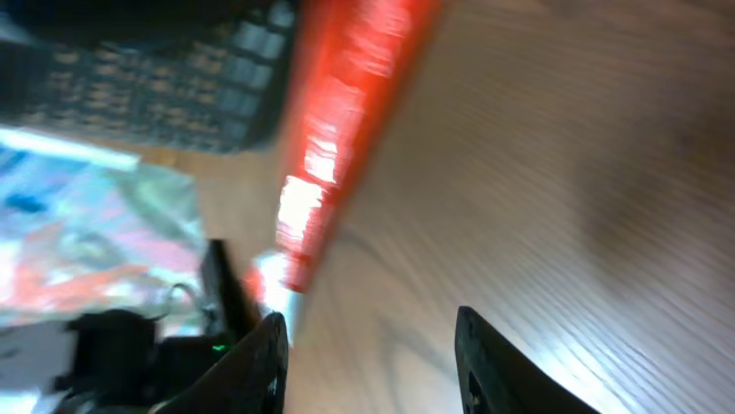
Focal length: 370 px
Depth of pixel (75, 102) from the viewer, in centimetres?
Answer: The camera is 34.7 cm from pixel (75, 102).
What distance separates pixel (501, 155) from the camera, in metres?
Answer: Looks like 0.209 m.
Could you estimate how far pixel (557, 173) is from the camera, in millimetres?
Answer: 182 mm, roughly.
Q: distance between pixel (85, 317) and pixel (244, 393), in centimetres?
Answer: My estimate is 35.6 cm.
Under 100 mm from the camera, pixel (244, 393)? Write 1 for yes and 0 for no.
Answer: 1
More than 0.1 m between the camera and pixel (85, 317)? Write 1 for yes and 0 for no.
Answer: 1
